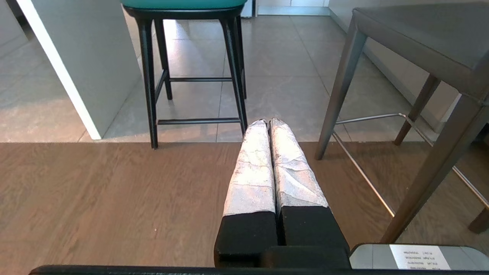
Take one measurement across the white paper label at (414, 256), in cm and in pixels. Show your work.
Physical size ~ 9.9 cm
Edge pixels: (394, 256), (444, 257)
Size in pixels = sqrt((444 - 394)**2 + (257 - 256)**2) = 50 px
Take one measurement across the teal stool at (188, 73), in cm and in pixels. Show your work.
Physical size ~ 35.9 cm
Edge pixels: (143, 74), (244, 73)
Size in pixels = sqrt((244 - 143)**2 + (74 - 73)**2) = 101 px
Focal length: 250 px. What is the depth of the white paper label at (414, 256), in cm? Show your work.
Distance = focal length * physical size / size in pixels = 250 * 9.9 / 50 = 49.5 cm
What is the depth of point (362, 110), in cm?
128.5
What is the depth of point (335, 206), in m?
0.88
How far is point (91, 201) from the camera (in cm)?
88.3
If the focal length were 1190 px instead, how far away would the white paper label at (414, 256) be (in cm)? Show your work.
Distance = focal length * physical size / size in pixels = 1190 * 9.9 / 50 = 235.6 cm
